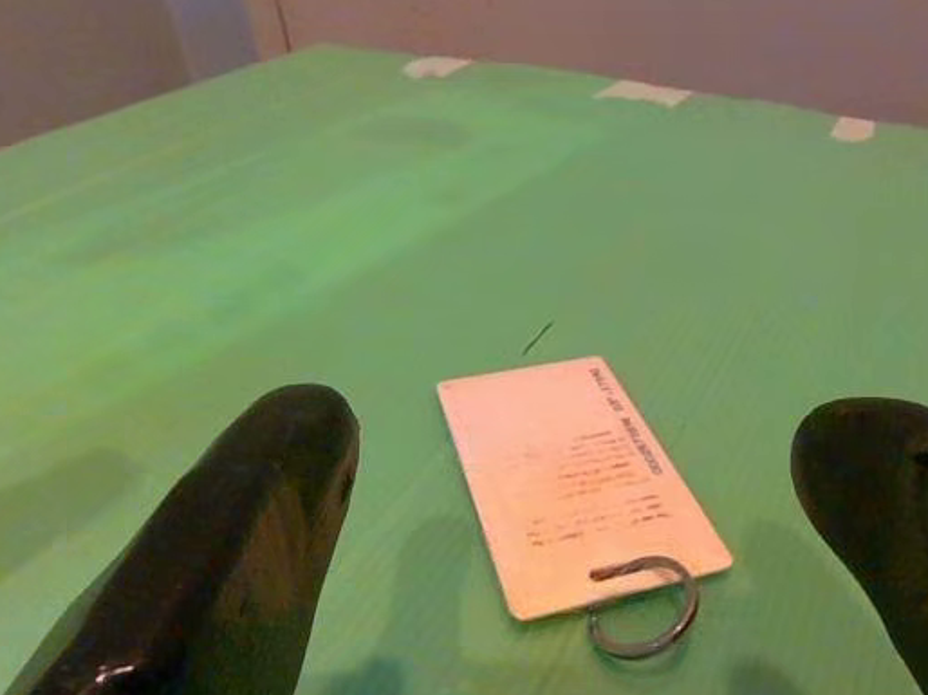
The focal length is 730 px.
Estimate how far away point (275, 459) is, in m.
0.075
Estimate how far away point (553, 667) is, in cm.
15.6
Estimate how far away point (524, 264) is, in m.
0.286
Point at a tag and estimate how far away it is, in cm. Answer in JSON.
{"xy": [575, 484], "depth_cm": 18.8}
